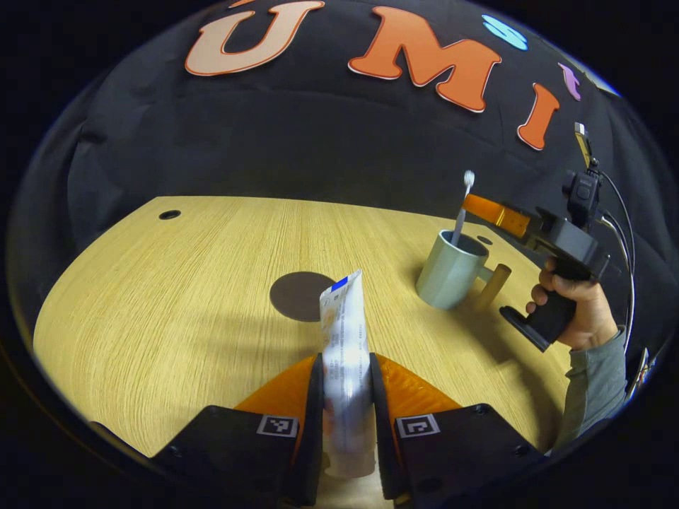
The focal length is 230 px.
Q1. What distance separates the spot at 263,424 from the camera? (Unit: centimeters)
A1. 5.7 centimetres

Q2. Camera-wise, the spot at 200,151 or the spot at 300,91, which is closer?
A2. the spot at 300,91

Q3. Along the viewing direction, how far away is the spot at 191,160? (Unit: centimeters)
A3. 49.8 centimetres

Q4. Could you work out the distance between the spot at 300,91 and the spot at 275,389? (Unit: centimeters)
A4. 62.6 centimetres

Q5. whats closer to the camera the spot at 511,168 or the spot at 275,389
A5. the spot at 275,389

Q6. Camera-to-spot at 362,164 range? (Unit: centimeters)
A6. 57.8 centimetres

